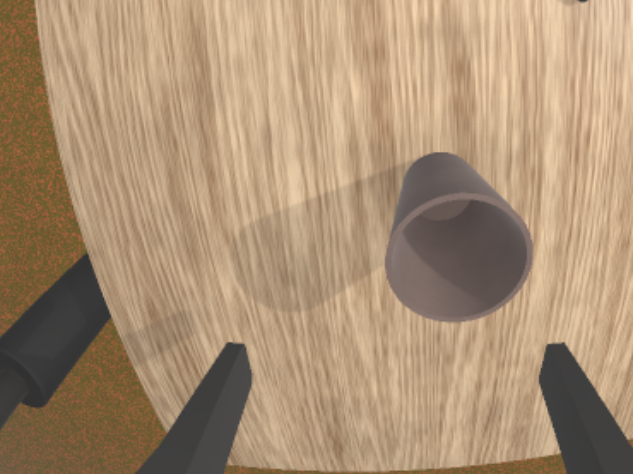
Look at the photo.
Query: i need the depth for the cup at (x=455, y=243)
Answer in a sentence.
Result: I'd say 26.7 centimetres.
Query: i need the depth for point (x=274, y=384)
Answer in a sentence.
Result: I'd say 38.9 centimetres.
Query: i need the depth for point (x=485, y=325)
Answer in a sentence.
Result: I'd say 33.2 centimetres.
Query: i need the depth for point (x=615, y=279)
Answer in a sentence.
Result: I'd say 29.9 centimetres.
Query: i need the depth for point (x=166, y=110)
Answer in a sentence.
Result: I'd say 29.0 centimetres.
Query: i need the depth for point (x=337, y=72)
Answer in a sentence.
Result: I'd say 26.3 centimetres.
